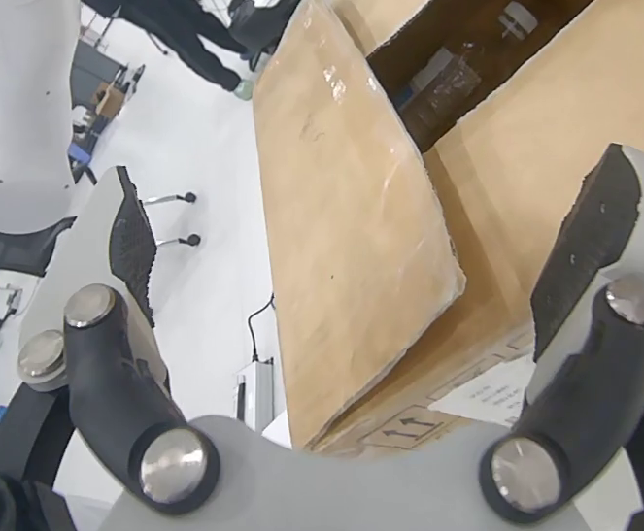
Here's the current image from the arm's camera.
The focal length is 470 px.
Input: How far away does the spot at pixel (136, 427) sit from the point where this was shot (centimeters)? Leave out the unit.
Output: 7.3
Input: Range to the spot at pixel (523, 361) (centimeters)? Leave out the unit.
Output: 17.0
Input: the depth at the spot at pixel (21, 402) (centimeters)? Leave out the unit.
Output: 8.8
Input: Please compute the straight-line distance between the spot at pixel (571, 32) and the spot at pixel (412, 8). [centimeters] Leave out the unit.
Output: 10.3
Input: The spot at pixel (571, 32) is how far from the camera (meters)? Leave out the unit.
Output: 0.177
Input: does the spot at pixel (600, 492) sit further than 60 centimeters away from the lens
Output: No
